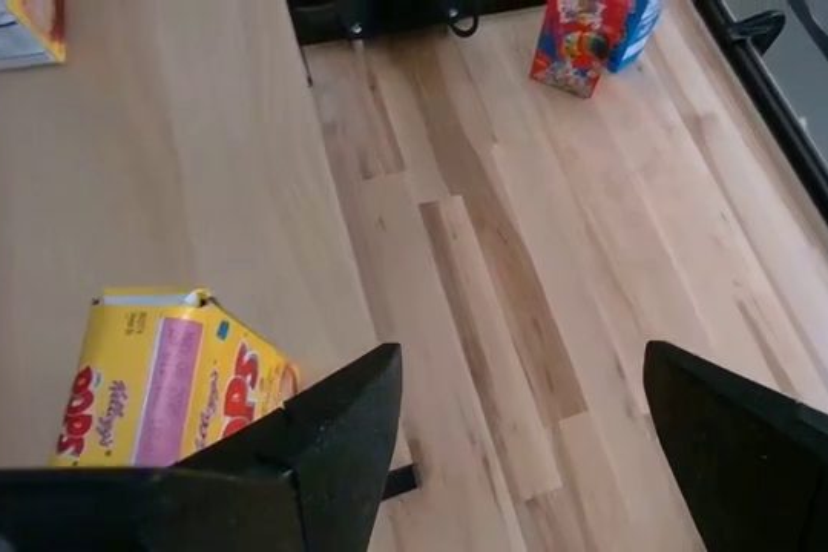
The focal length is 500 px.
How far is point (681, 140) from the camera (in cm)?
54.8
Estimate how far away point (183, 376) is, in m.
0.15
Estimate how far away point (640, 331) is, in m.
0.46
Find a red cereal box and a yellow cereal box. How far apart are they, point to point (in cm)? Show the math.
Red cereal box: at (583, 28), depth ≈ 47.8 cm
Yellow cereal box: at (181, 377), depth ≈ 15.3 cm
Difference in the image plane ≈ 33.2 cm
Depth difference = 47.8 − 15.3 = 32.5 cm
Straight-line distance = √(difference in the image plane² + depth difference²) = √(33.2² + 32.5²) = 46.5 cm
